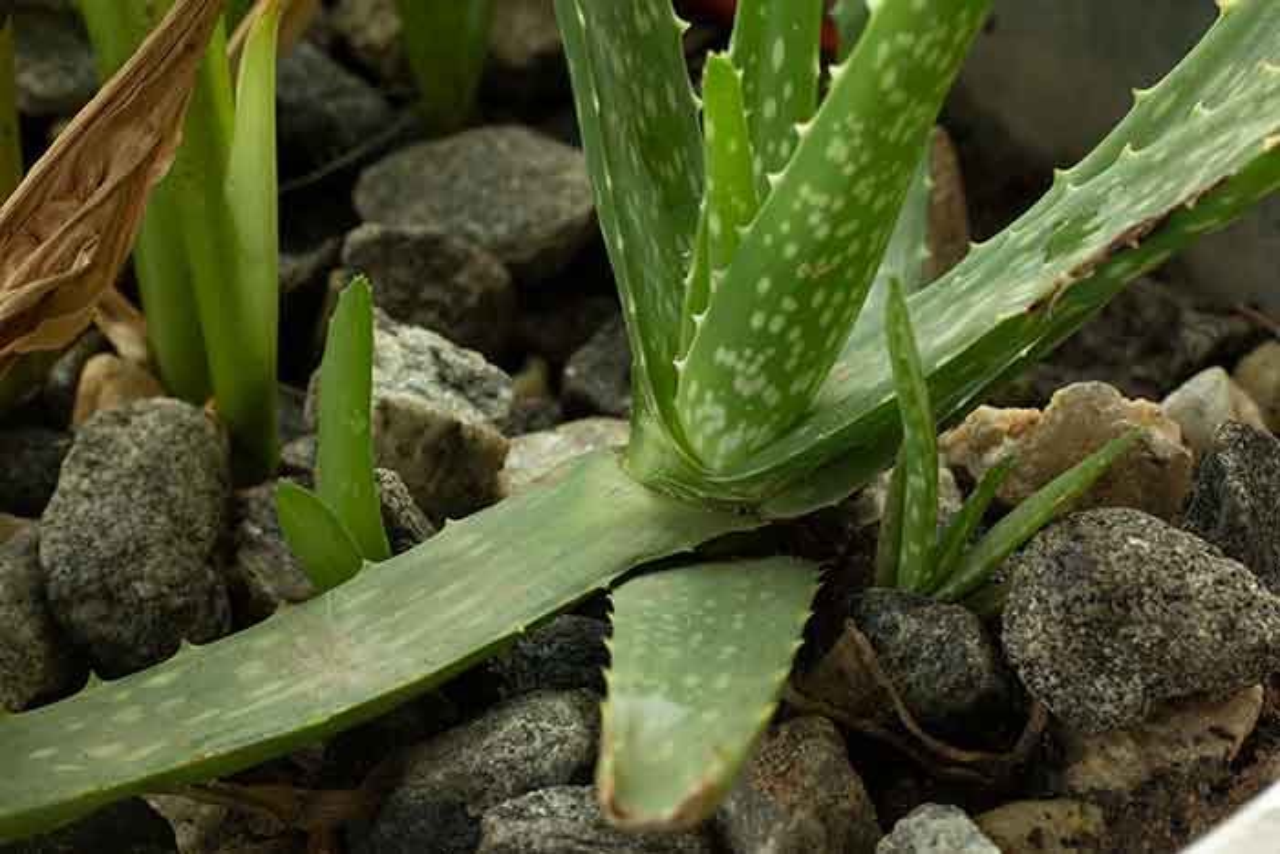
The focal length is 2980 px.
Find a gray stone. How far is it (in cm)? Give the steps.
Position in the image: (139, 534)
Endpoints: (121, 673), (158, 399)
Size in pixels = √((158 − 121)² + (673 − 399)²) = 276 px
Physical size ≈ 5.7 cm
Depth = focal length × physical size ÷ size in pixels = 2980 × 5.7 ÷ 276 = 61.5 cm
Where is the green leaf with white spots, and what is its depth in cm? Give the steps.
Position in the image: (915, 447)
Endpoints: (900, 282), (922, 589)
Size in pixels = √((922 − 900)² + (589 − 282)²) = 308 px
Physical size ≈ 5.6 cm
Depth = focal length × physical size ÷ size in pixels = 2980 × 5.6 ÷ 308 = 54.2 cm
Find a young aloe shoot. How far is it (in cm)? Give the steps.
Position in the image: (920, 491)
Endpoints: (891, 282), (986, 578)
Size in pixels = √((986 − 891)² + (578 − 282)²) = 311 px
Physical size ≈ 5.8 cm
Depth = focal length × physical size ÷ size in pixels = 2980 × 5.8 ÷ 311 = 55.6 cm
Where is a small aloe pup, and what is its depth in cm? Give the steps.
Position in the image: (339, 458)
Endpoints: (324, 589), (357, 278)
Size in pixels = √((357 − 324)² + (589 − 278)²) = 313 px
Physical size ≈ 6.0 cm
Depth = focal length × physical size ÷ size in pixels = 2980 × 6.0 ÷ 313 = 57.1 cm
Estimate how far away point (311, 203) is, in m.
0.812
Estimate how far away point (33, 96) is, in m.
0.793
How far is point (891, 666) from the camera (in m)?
0.562
